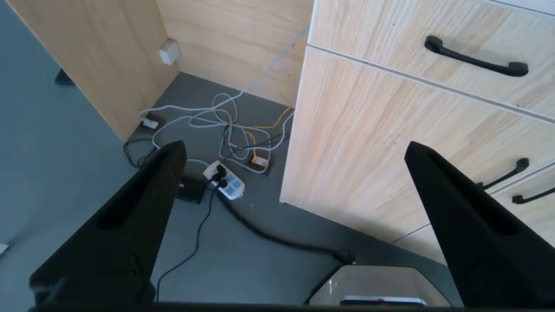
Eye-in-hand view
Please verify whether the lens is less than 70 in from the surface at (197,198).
Yes

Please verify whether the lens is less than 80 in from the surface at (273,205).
Yes

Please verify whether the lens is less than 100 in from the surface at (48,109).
Yes

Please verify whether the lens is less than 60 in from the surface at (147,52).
Yes

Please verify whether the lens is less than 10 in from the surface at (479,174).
No

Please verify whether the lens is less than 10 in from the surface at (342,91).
No

